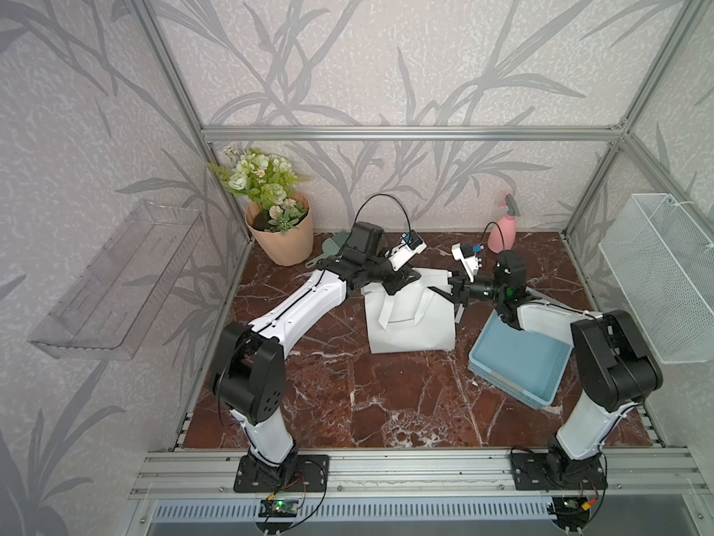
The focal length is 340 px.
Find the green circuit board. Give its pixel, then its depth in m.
(282, 507), 0.717 m
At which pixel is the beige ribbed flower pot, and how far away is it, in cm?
(289, 247), 104.9 cm
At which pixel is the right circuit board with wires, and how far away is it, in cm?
(566, 507), 77.7 cm
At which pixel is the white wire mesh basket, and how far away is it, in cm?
(693, 310), 62.2 cm
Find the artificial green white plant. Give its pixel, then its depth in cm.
(269, 178), 96.0 cm
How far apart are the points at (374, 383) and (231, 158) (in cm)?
73.6
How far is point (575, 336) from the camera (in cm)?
52.2
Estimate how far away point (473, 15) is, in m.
0.769
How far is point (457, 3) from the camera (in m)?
0.751
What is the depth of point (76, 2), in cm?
60.9
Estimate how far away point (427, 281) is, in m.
0.830
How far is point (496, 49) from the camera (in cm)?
82.4
